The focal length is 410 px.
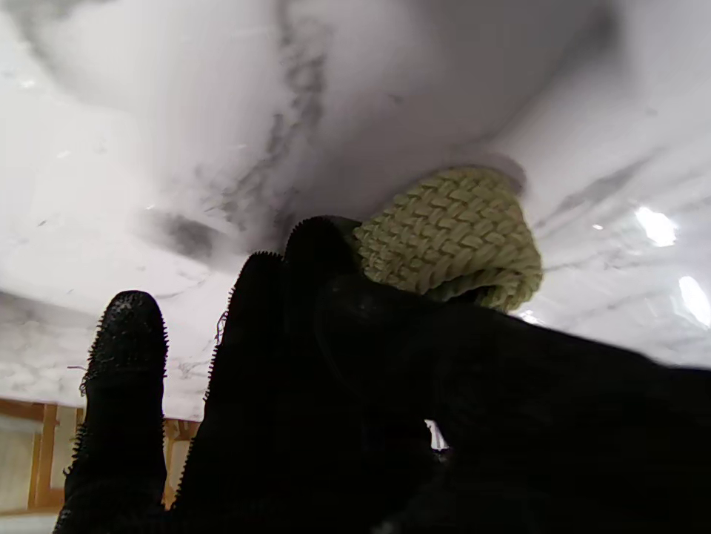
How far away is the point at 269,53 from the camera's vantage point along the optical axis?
81mm

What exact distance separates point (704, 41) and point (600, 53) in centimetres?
1.9

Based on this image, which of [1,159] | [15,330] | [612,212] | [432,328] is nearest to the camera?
[432,328]

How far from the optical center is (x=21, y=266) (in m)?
0.147

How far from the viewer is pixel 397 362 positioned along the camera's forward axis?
7.0 centimetres

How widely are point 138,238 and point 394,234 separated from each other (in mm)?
90

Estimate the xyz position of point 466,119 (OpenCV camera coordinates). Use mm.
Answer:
(26, -35, 101)

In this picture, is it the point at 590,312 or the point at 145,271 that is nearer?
the point at 145,271

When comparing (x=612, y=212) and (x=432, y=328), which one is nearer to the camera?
(x=432, y=328)

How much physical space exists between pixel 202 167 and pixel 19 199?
6.3cm

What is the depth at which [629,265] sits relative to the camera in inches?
6.87

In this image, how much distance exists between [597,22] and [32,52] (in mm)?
111

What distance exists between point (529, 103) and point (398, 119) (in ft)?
0.097

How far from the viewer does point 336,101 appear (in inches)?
3.67

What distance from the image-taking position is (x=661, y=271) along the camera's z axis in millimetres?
180

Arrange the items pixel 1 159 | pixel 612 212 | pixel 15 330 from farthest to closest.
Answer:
pixel 15 330, pixel 612 212, pixel 1 159

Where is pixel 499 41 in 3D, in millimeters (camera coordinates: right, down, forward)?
(28, -44, 84)

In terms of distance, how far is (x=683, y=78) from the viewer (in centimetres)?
9.6

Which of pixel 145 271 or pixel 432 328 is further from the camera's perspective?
pixel 145 271

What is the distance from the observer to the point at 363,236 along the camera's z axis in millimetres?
124

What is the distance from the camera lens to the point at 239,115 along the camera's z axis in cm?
9.4

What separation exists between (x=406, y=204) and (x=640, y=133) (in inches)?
2.31

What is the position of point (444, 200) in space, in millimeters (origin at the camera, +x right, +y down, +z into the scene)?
(22, -17, 108)
